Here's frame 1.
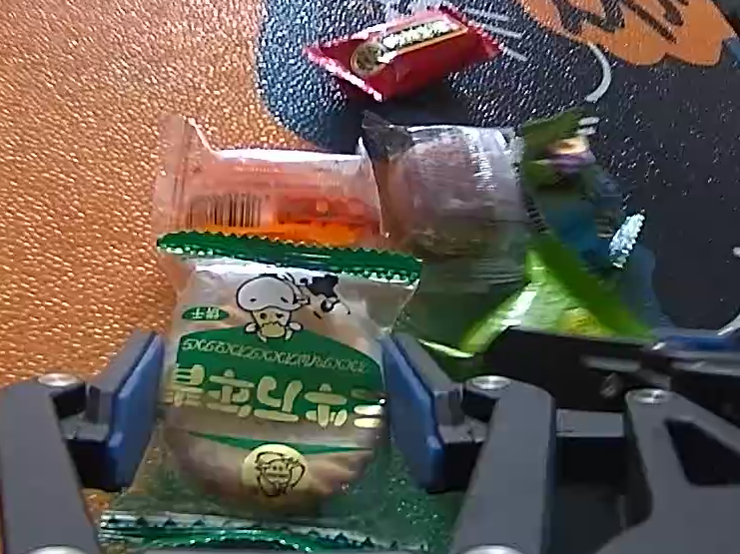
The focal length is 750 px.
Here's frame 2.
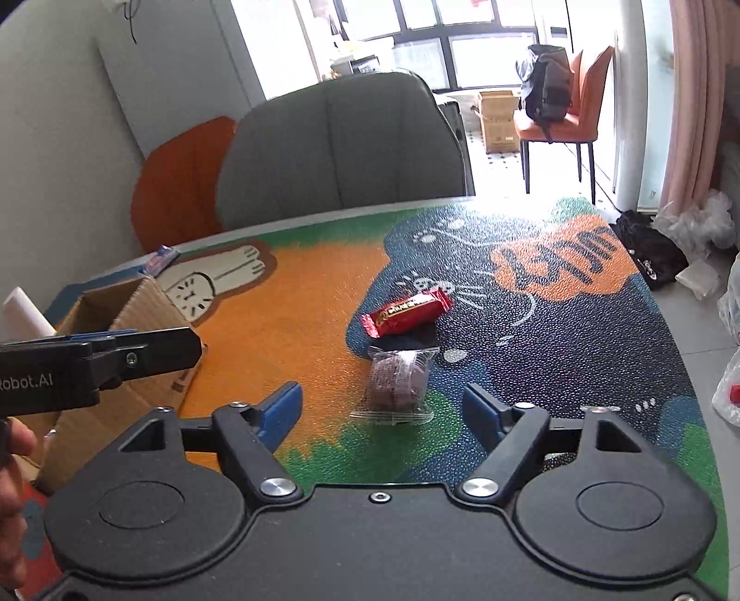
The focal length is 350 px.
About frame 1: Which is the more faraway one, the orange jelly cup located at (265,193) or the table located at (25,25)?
The table.

